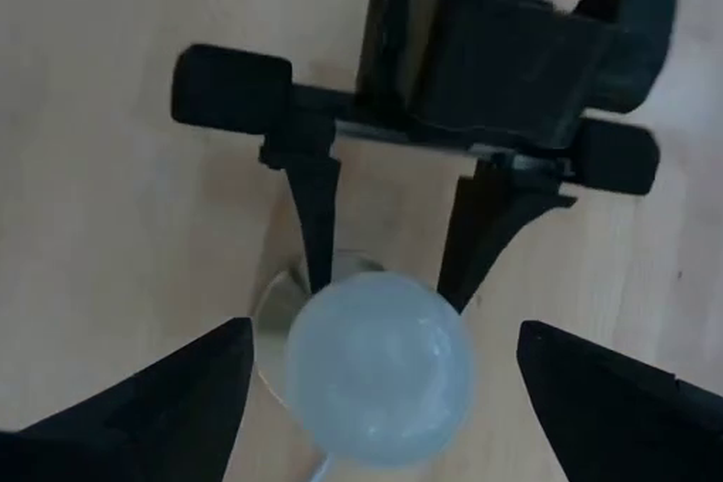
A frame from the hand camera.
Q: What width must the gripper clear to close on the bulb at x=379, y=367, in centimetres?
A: about 5.7 centimetres
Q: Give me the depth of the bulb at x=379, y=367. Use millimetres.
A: about 131 millimetres
